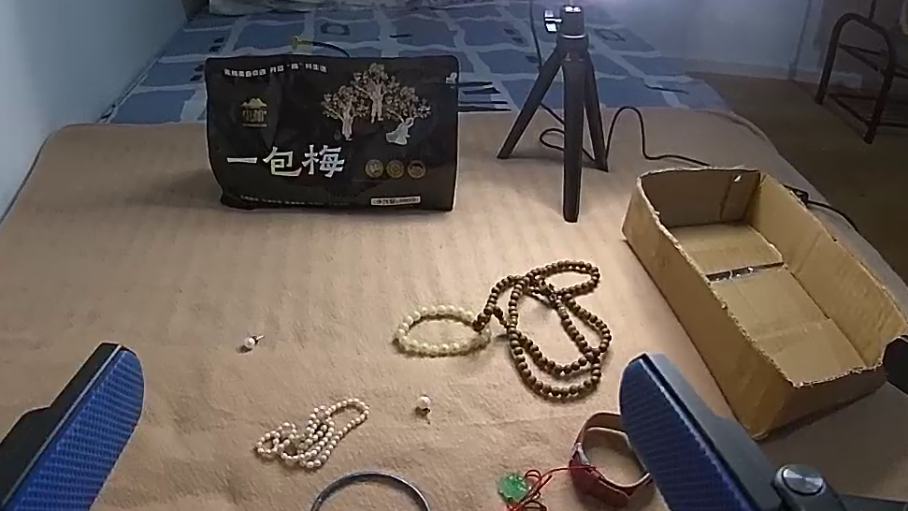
* **width of the black printed bag (m):** 0.139
* **approx. length of the black printed bag (m):** 0.232
* **distance from camera to the tripod (m):** 0.517
